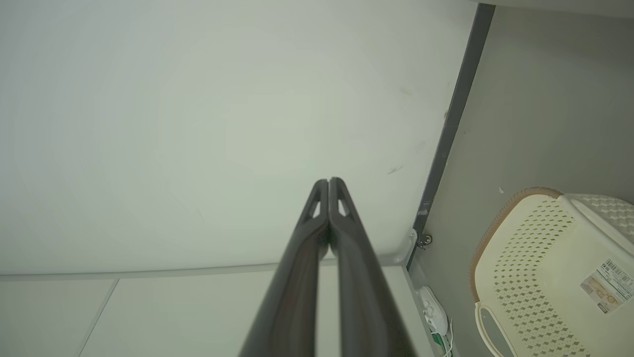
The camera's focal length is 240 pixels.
I'd like to know which is nearer the camera: the surface at column 383, row 55 or the surface at column 437, row 140. Use a full sentence. -> Between the surface at column 383, row 55 and the surface at column 437, row 140, the one that comes first in depth is the surface at column 383, row 55.
What is the depth value of the surface at column 501, row 15 (meters)? Use a full sentence. -> In camera coordinates, the surface at column 501, row 15 has a depth of 0.518 m.
Is the surface at column 415, row 50 in excess of 1 m from the lens? True or false? -> False
